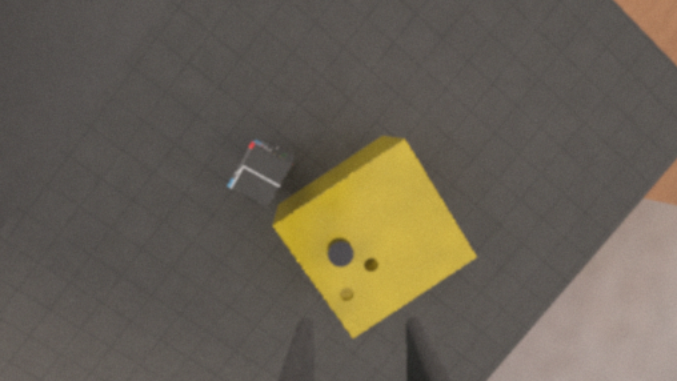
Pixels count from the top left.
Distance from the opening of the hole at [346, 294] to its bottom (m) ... 0.004
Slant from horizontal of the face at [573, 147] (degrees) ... 0
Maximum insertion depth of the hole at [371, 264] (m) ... 0.011
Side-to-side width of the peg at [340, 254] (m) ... 0.013
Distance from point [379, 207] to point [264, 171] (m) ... 0.061
